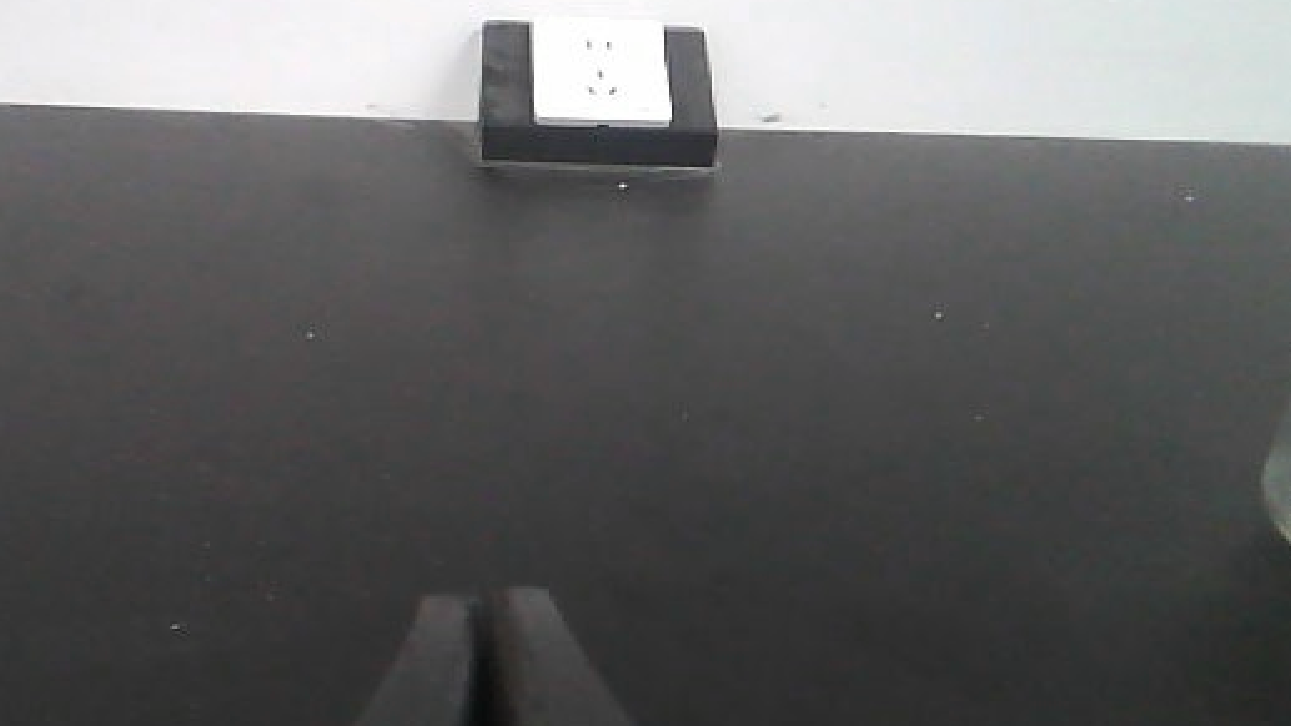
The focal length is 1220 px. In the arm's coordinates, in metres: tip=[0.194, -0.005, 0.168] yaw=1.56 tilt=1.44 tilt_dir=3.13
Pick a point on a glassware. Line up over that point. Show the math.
Glassware: pixel (1289, 477)
Where the gripper would land: below the image
Gap right in the image ≈ 0.294 m
Gap up in the image ≈ 0.269 m
Image right, in the arm's axes = (cos(yaw), sin(yaw)) = (cos(1.56), sin(1.56)) = (0.011, 1.000)
Image up, in the arm's axes = (-sin(yaw), cos(yaw)) = (-1.000, 0.011)
Move = gap right * image right + gap up * image up = 0.294 * (0.011, 1.000) + 0.269 * (-1.000, 0.011) = (-0.266, 0.297) m
New position = tip + move = (0.194, -0.005) + (-0.266, 0.297) = (-0.072, 0.292) m
Length of the move = sqrt((-0.266)^2 + 0.297^2) = 0.399 m
Lined up to begin with (within 0.02 m)? 0.399 >= 0.02, so no
